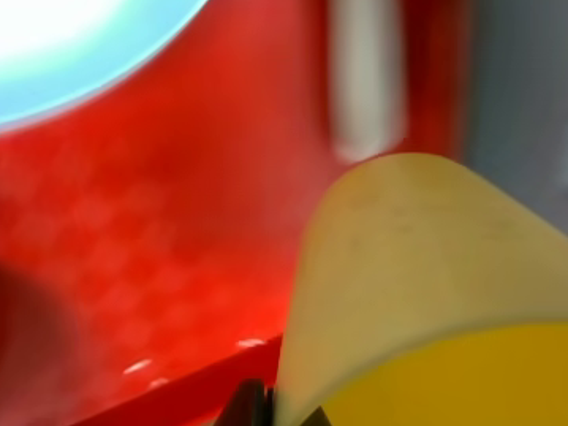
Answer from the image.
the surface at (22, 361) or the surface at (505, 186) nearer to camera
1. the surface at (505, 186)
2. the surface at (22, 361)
2
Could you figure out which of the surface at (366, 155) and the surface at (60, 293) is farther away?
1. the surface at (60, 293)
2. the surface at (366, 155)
2
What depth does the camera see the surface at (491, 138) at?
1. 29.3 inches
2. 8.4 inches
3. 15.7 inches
2
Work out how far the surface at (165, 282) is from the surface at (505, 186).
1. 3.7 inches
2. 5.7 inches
2
